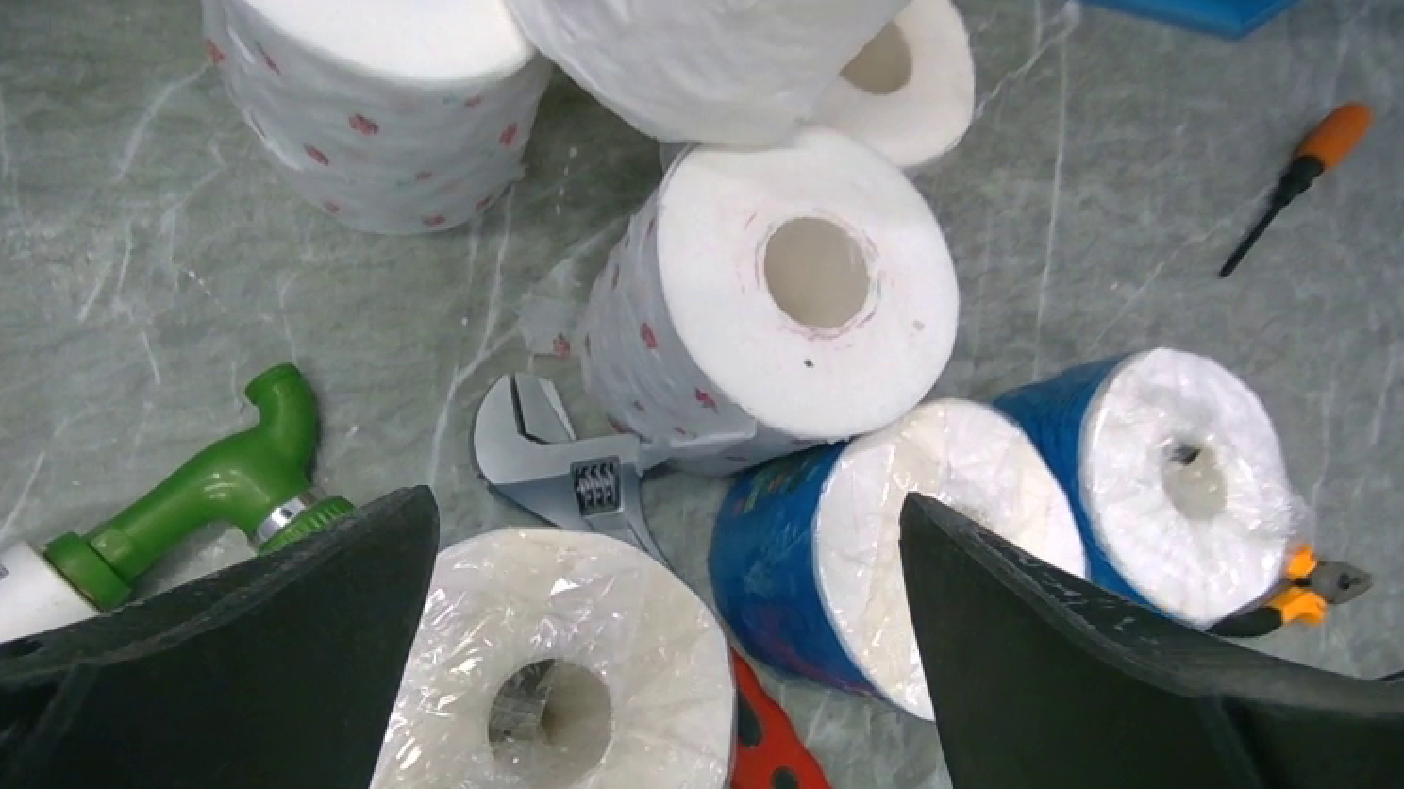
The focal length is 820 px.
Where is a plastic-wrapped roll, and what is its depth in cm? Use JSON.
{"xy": [1148, 425], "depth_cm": 32.0}
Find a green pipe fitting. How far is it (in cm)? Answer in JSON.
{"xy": [248, 474], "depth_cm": 27.7}
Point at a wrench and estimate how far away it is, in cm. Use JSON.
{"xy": [563, 474], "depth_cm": 32.9}
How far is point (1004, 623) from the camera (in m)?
0.101
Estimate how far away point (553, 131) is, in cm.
37.1
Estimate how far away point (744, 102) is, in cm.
24.0
